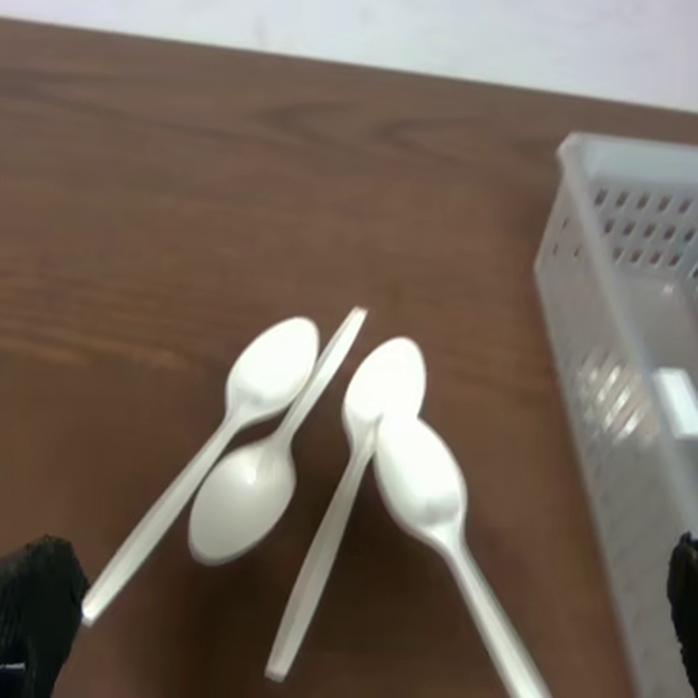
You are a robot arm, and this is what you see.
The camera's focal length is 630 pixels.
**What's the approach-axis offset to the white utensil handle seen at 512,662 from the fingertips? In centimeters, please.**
The forward offset of the white utensil handle seen at 512,662 from the gripper's fingertips along the gripper's pointing direction is 10.2 cm.

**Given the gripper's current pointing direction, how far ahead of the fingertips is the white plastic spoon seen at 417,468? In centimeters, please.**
The forward offset of the white plastic spoon seen at 417,468 from the gripper's fingertips along the gripper's pointing direction is 17.0 cm.

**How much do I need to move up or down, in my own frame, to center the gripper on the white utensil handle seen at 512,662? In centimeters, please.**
In the end effector frame, the vertical misalignment between the approach axis and the white utensil handle seen at 512,662 is 15.4 cm down.

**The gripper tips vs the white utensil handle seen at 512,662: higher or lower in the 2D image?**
In the 2D image, the gripper tips appear higher than the white utensil handle seen at 512,662.

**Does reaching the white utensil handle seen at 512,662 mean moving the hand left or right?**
The white utensil handle seen at 512,662 lies to the gripper's right.

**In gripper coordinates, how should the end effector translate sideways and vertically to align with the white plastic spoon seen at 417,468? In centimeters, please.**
In the tool frame, pointing the fingers straight at the white plastic spoon seen at 417,468 calls for a shift of 2.3 cm right and 10.7 cm down.

